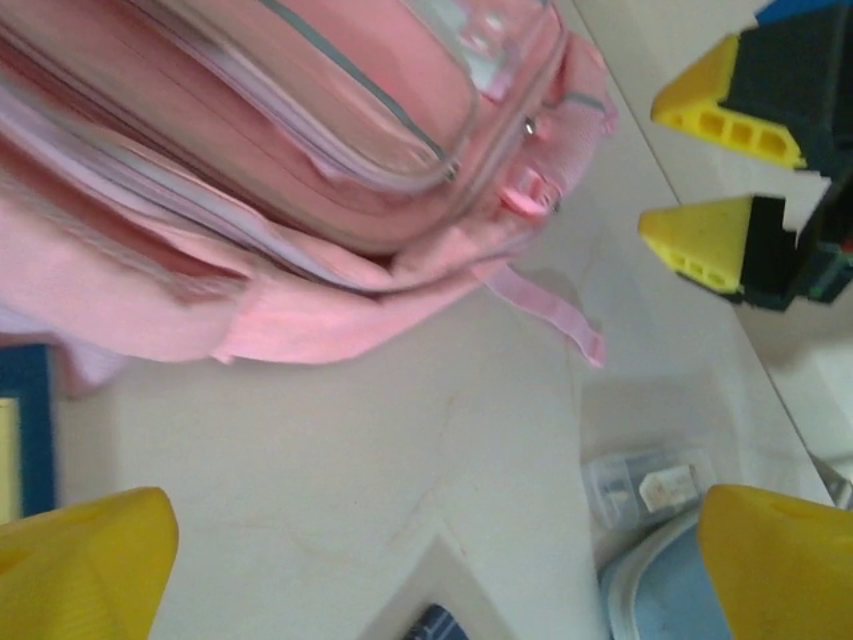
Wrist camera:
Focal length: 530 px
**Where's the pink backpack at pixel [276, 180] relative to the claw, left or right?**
My answer: left.

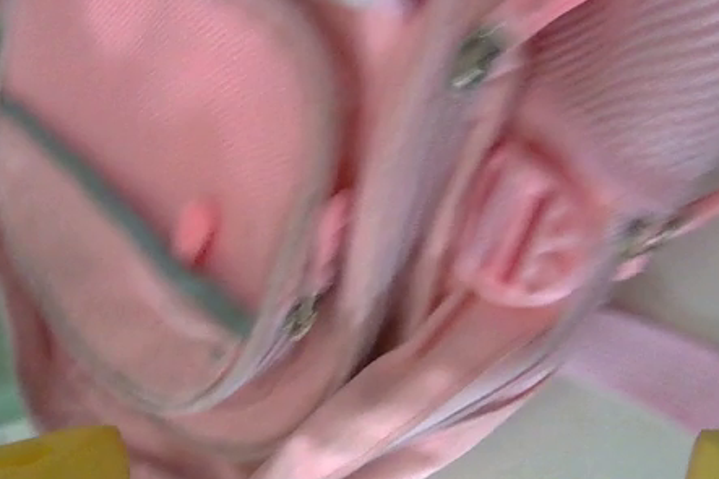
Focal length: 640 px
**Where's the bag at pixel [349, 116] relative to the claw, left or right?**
My answer: left.

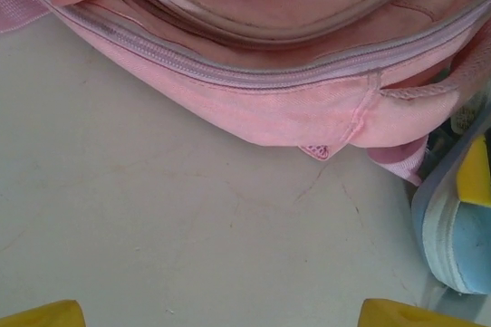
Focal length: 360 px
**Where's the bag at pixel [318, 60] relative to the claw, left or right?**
My answer: right.

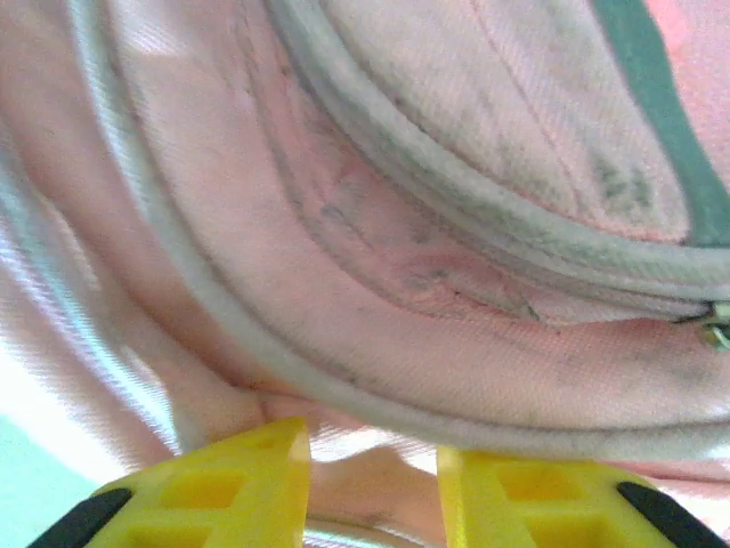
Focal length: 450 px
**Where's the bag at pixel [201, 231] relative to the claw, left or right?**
My answer: left.

